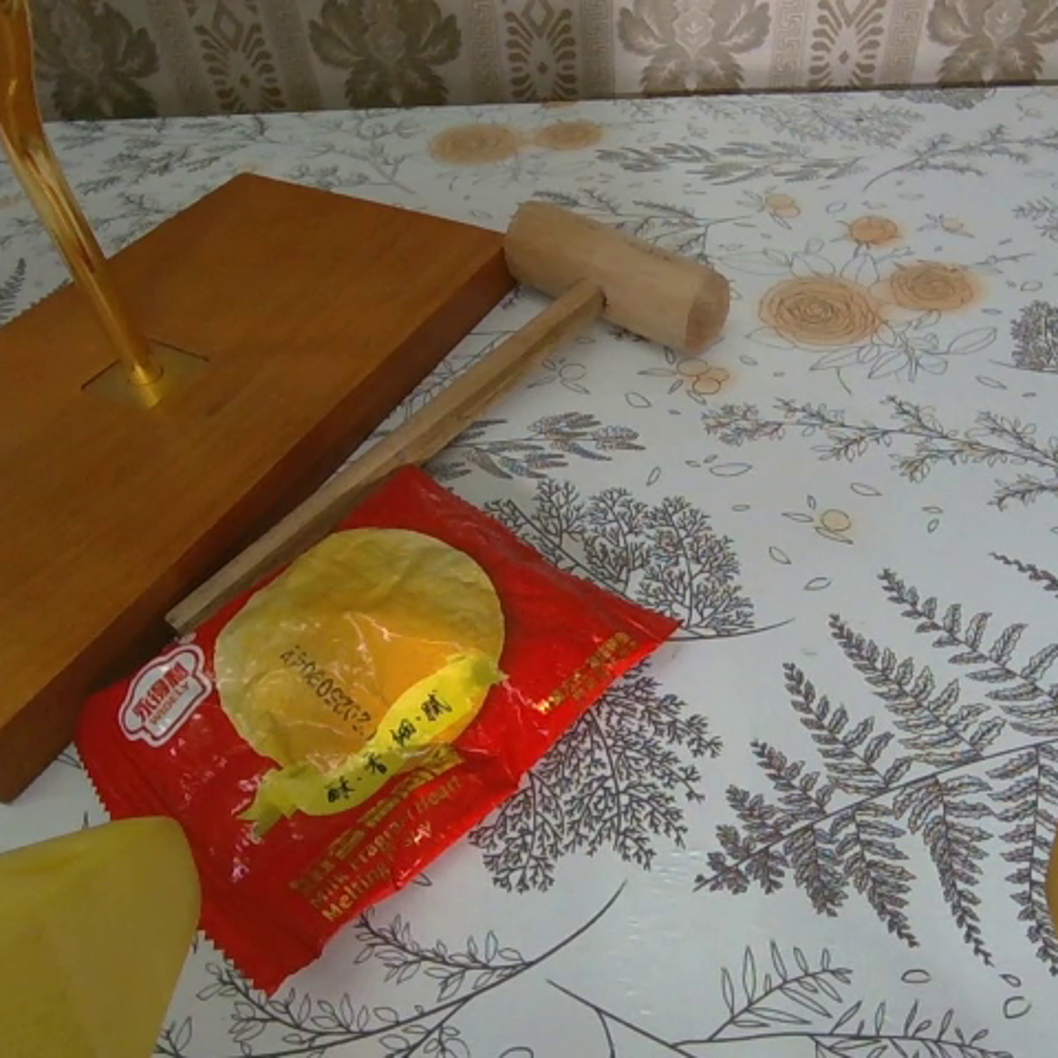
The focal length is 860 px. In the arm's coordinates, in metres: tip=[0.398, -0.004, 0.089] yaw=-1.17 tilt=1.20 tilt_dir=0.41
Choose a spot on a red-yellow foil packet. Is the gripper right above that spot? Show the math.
Red-yellow foil packet: pixel (369, 699)
Going straight down, the gripper lands at: (635, 1032)
Offset right in the image ≈ -0.052 m
Offset up in the image ≈ 0.057 m
Image right, in the arm's axes = (cos(yaw), sin(yaw)) = (cos(-1.17), sin(-1.17)) = (0.390, -0.921)
Image up, in the arm's axes = (-sin(yaw), cos(yaw)) = (0.921, 0.390)
Move = offset right × image right + offset up × image up = -0.052 × (0.390, -0.921) + 0.057 × (0.921, 0.390) = (0.032, 0.070) m
Goal = tip + move = (0.398, -0.004) + (0.032, 0.070) = (0.430, 0.066) m
Length of the move = √(0.032² + 0.070²) = 0.077 m
Lined up (within 0.02 m)? 0.077 ≥ 0.02, so no
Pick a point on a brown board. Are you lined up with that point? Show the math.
Brown board: pixel (65, 512)
Going straight down, the gripper lands at: (635, 1032)
Offset right in the image ≈ -0.136 m
Offset up in the image ≈ 0.110 m
Image right, in the arm's axes = (cos(yaw), sin(yaw)) = (cos(-1.17), sin(-1.17)) = (0.390, -0.921)
Image up, in the arm's axes = (-sin(yaw), cos(yaw)) = (0.921, 0.390)
Move = offset right × image right + offset up × image up = -0.136 × (0.390, -0.921) + 0.110 × (0.921, 0.390) = (0.048, 0.168) m
Goal = tip + move = (0.398, -0.004) + (0.048, 0.168) = (0.446, 0.164) m
Length of the move = √(0.048² + 0.168²) = 0.175 m
Lined up (within 0.02 m)? 0.175 ≥ 0.02, so no
